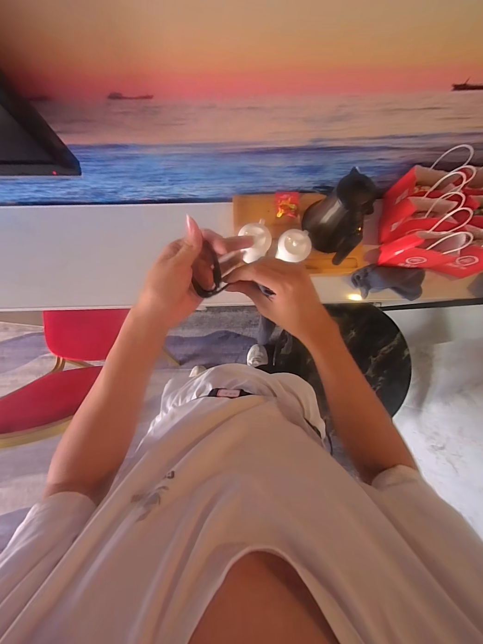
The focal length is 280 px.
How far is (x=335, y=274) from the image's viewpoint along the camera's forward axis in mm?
819

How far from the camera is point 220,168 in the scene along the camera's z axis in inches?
26.93

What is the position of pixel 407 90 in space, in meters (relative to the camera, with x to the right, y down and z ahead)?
(0.300, -0.417, 0.497)

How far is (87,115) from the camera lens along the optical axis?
498 mm

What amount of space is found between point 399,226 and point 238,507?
0.742 metres

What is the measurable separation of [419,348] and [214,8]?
3.650 ft

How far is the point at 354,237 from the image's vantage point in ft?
2.005

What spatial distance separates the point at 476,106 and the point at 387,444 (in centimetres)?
63.4

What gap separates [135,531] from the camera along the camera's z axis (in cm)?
22.1

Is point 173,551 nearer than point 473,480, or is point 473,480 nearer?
point 173,551

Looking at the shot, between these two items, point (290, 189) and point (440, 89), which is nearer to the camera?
point (440, 89)

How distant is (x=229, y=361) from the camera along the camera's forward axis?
4.711 ft

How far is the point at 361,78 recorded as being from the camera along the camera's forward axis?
19.08 inches

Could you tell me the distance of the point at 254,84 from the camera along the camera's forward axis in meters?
0.483

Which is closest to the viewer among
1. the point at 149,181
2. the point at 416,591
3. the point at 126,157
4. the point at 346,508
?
the point at 416,591

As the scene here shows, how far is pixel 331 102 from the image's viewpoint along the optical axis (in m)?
0.515

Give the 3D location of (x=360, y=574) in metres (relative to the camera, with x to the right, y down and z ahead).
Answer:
(0.089, 0.189, 0.206)

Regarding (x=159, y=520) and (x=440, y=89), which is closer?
(x=159, y=520)

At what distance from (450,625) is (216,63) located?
701 mm

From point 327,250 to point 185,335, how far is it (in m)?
0.888

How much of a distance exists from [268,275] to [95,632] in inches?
11.53

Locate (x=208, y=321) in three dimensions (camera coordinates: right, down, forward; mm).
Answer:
(-170, -1, 1441)

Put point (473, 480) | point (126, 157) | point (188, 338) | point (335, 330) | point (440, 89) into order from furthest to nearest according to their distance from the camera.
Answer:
point (188, 338), point (473, 480), point (126, 157), point (440, 89), point (335, 330)
